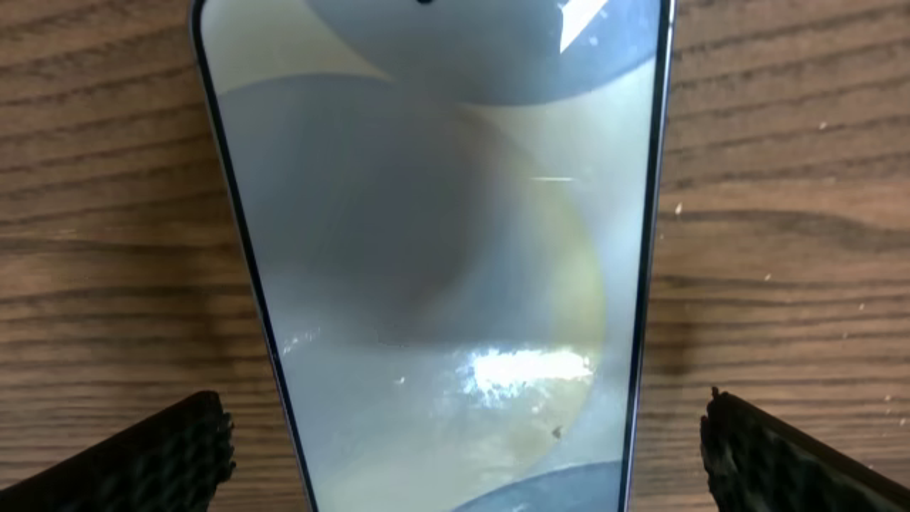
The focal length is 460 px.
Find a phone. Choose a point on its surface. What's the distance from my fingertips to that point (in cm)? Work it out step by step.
Where the fingertips would meet: at (451, 420), depth ~ 9.5 cm
Phone: at (442, 243), depth ~ 8.7 cm
Ahead = object depth - fingertip depth = 8.7 - 9.5 = -0.8 cm
Right of the fingertips ~ -0.2 cm
Down from the fingertips ~ -3.6 cm
Distance = sqrt(ahead**2 + right**2 + down**2) = sqrt((-0.8)**2 + (-0.2)**2 + (-3.6)**2) = 3.7 cm
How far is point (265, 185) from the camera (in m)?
0.08
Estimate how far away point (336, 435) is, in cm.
10.4
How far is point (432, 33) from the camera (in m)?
0.07
